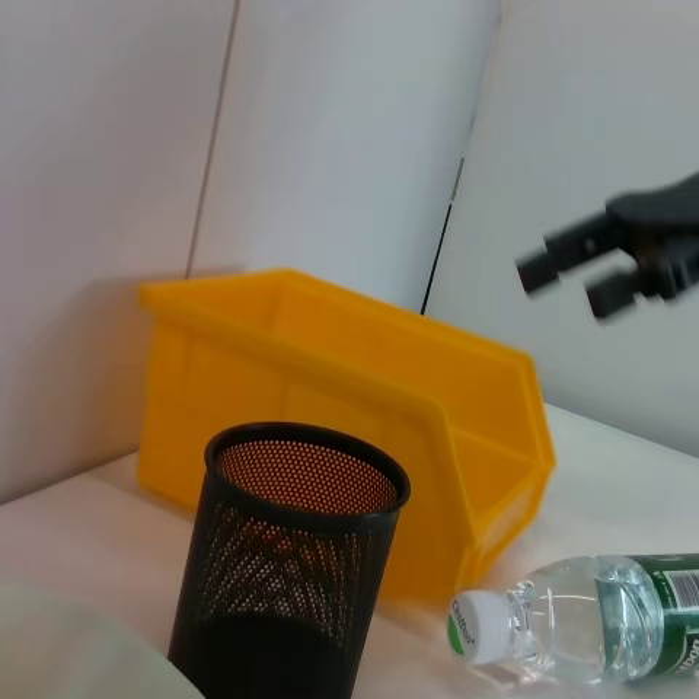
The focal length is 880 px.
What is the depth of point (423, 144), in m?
0.788
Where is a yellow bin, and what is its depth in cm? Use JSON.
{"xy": [270, 345], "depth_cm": 44.4}
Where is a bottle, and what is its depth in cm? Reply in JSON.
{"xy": [590, 619], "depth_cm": 41.6}
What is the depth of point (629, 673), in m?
0.426
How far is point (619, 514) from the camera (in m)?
0.645
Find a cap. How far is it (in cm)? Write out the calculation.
Location: (481, 615)
Opposite edges: (449, 627), (510, 627)
Apparent size = 510 − 449 = 61 px
Physical size ≈ 2.8 cm
Depth = focal length × physical size ÷ apparent size = 880 × 2.8 ÷ 61 = 40.4 cm
